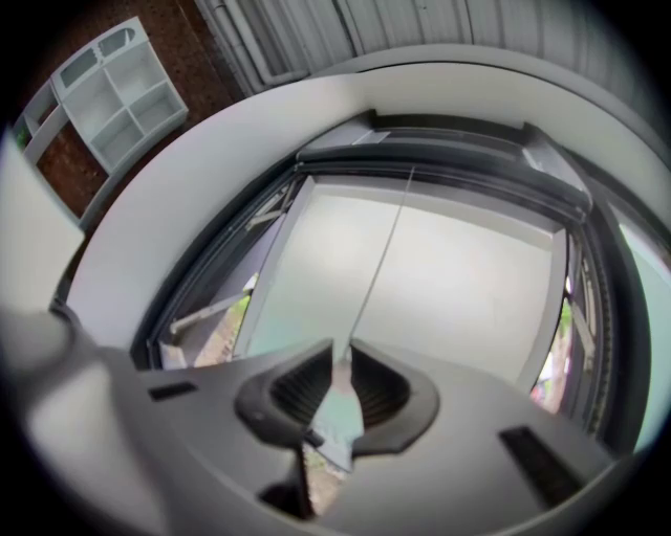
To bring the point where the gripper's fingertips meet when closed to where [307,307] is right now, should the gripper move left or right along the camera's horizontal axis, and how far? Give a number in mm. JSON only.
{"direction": "left", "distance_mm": 87}

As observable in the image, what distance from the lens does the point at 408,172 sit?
1.076 ft

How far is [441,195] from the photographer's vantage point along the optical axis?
1.105 feet

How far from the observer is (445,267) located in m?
0.324

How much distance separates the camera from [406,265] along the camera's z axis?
367mm

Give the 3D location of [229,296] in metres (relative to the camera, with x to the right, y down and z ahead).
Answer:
(-0.395, 0.120, 0.496)

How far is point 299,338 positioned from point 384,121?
1236 mm

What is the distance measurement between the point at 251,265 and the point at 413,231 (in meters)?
0.546

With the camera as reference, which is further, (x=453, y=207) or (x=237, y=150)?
(x=237, y=150)

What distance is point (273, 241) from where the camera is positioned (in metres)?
0.533

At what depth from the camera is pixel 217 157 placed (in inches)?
13.51

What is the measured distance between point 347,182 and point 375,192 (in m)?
0.103

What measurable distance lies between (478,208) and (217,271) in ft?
2.472

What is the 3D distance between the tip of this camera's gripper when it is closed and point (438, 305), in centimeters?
31.0

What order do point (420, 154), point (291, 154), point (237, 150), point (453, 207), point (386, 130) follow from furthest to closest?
point (386, 130) → point (291, 154) → point (237, 150) → point (453, 207) → point (420, 154)

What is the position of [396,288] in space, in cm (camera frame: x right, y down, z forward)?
(14.0, 6.0, 36.4)

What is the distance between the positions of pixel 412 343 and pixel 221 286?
0.589 metres

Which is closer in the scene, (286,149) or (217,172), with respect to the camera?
(217,172)

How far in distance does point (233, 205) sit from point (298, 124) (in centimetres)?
42.1

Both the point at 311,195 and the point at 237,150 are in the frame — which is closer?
the point at 237,150

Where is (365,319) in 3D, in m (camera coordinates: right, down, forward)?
(0.066, 0.140, 0.377)

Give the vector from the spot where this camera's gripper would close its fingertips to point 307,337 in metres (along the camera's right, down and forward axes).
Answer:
(-0.084, 0.165, 0.328)

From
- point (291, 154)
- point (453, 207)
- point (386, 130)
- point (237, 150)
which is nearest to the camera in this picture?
point (453, 207)

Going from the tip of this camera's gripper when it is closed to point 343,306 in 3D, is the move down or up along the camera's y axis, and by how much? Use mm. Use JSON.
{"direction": "down", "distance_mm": 61}

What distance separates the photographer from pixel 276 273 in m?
0.562

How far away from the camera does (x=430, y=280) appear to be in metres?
0.333

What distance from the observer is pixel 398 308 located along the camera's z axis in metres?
0.349
